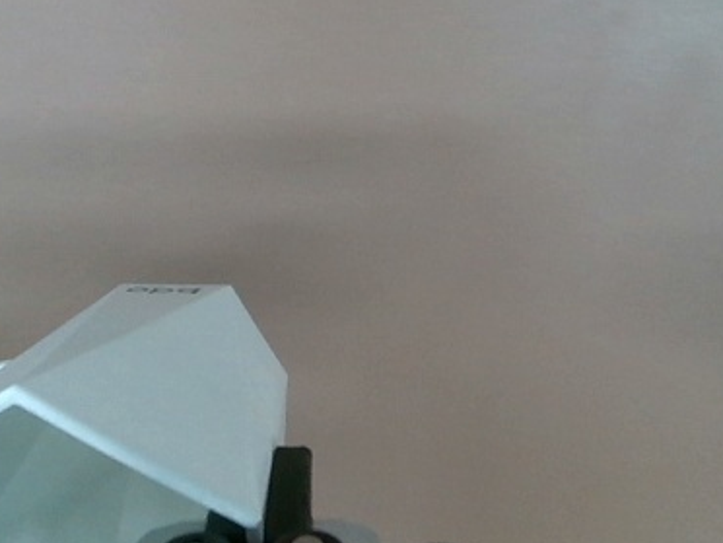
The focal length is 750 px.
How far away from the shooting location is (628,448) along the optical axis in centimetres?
49.0

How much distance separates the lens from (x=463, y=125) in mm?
456

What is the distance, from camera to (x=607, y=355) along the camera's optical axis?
47.7 centimetres

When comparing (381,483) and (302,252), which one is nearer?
(302,252)

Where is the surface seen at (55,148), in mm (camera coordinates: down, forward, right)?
(-87, 514, -217)

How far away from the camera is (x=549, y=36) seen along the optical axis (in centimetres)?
43.3

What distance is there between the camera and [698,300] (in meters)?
0.458

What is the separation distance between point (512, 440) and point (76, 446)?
1.212 feet

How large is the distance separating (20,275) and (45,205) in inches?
2.38

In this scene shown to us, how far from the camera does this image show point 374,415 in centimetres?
51.9

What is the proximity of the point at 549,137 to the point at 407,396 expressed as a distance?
7.54 inches

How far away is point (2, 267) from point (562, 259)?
0.399m

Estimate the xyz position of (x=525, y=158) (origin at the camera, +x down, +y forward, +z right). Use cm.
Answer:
(-6.8, 45.4, 9.8)

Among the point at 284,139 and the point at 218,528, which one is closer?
the point at 218,528

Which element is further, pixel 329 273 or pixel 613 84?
pixel 329 273

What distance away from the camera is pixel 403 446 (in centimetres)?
52.1

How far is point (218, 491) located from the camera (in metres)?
0.136

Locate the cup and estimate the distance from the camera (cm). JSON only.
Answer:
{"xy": [51, 473], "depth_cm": 17.7}
